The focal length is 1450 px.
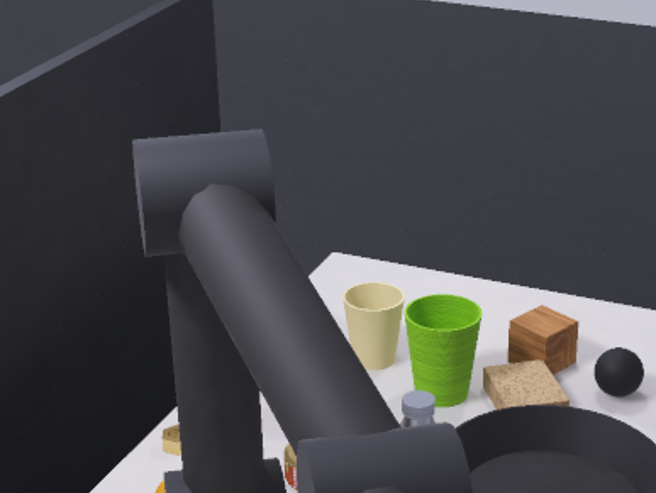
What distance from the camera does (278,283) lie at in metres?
1.06

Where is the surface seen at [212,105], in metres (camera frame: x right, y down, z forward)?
(-0.155, -0.190, 1.989)

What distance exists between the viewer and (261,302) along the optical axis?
104.9cm

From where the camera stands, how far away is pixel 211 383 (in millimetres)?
1204

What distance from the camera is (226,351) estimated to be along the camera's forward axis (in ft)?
3.92

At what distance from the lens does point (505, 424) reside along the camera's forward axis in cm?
154.9

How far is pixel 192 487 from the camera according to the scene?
4.121ft

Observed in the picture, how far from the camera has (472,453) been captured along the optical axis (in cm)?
152.4

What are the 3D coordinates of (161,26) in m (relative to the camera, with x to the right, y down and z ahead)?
(-0.205, -0.273, 1.834)

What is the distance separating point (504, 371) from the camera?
165.5 cm

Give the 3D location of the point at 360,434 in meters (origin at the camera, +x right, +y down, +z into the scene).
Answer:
(0.021, 0.125, 0.961)

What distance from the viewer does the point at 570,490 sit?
1.48m
